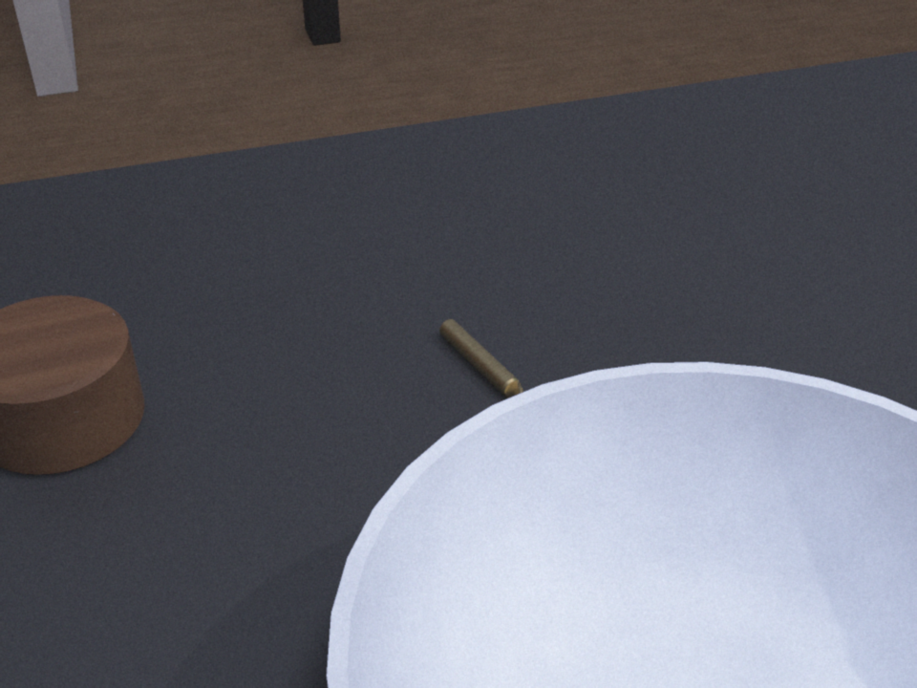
- How much more depth does the spot at pixel (x=508, y=8) have than the spot at pixel (x=6, y=399)? I need it in inches. Just the number.
= 87.8
- Distance of the cylinder at (x=65, y=384) from the lens? I need it in inches. Just the number.
= 9.6
- Would you say the spot at pixel (x=529, y=505) sits under 4 inches away from the camera? Reply YES or NO.
= NO
- More than 7.5 inches between the camera and the spot at pixel (x=360, y=512)? Reply YES or NO.
= YES
- Say how far the spot at pixel (x=805, y=613) is from the cylinder at (x=65, y=384). I need it in inches. Just the number.
= 6.3
- Report the depth value at the spot at pixel (x=338, y=144). I need it in inches. Just the number.
= 14.9
